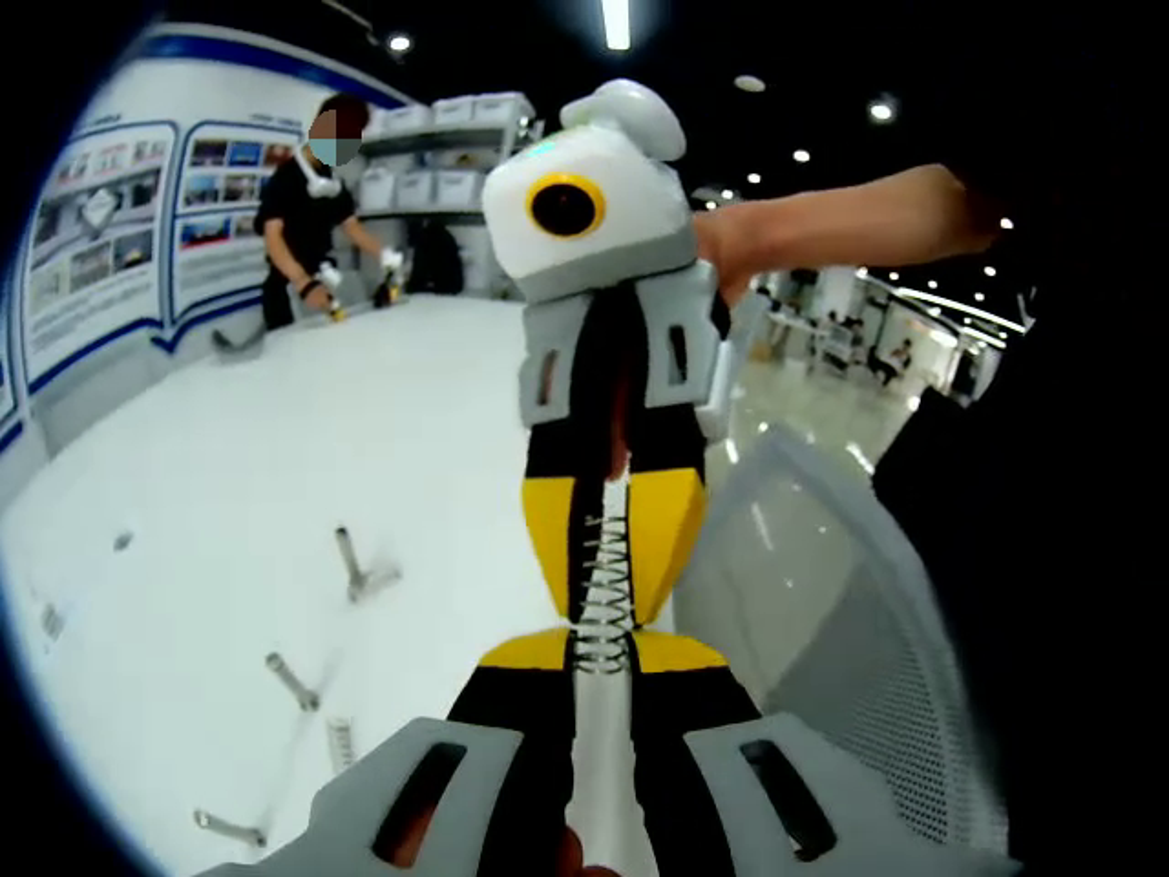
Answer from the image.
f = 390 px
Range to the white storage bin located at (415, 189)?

1.960 meters

